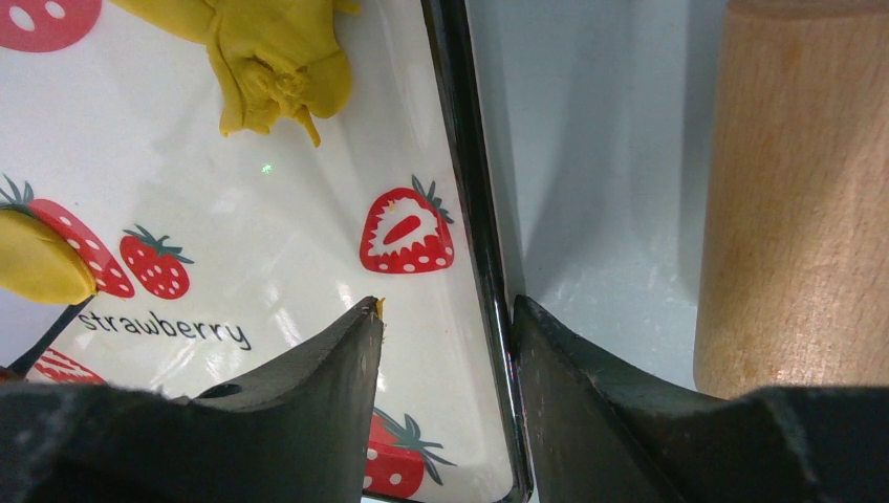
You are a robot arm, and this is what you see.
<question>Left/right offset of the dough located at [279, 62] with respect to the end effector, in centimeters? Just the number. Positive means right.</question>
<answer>-3.9</answer>
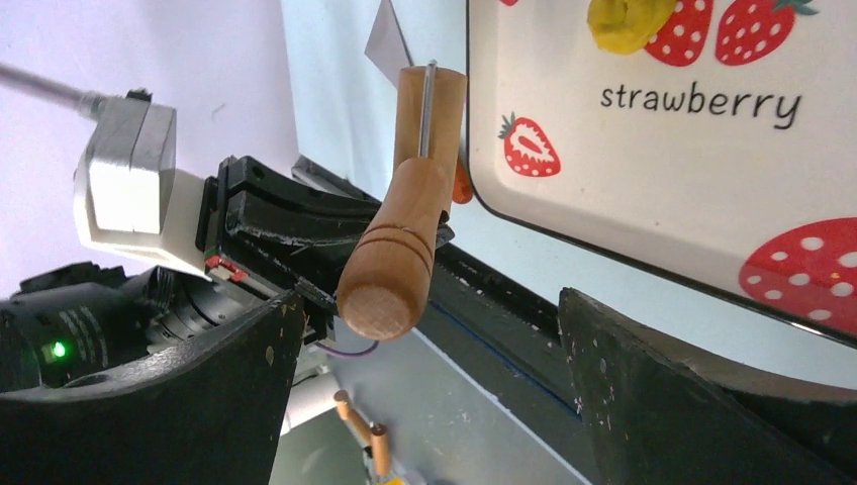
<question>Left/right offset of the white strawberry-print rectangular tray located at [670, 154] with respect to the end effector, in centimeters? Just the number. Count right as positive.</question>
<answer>+14.7</answer>
